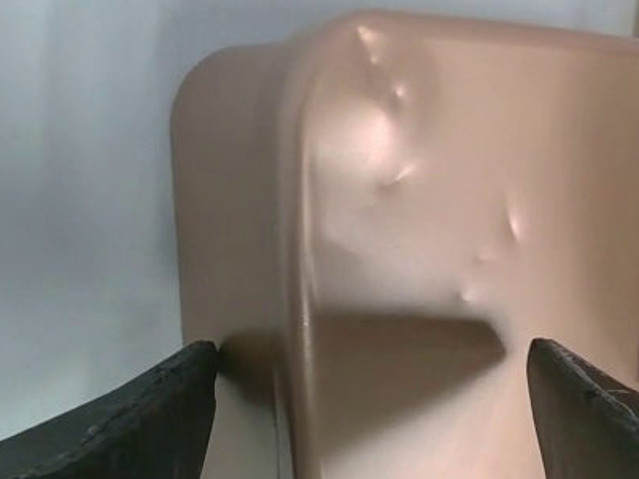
From the lens, the surface at 390,142 is about 4.7 inches away.
Measured from the camera, the closer of the surface at 598,387 and the surface at 64,365 is the surface at 598,387.
Straight-line distance, the surface at 598,387 to the surface at 390,142: 2.3 inches.
The estimated distance from the surface at 186,139 to the surface at 476,34 is 2.7 inches.
Between the surface at 476,34 and the surface at 19,373, the greater distance from the camera belongs to the surface at 19,373.
The estimated depth of the surface at 182,430 from the camera is 4.9 inches.
Measured in 3D, the distance from the surface at 182,430 to the surface at 19,373 is 1.9 inches.
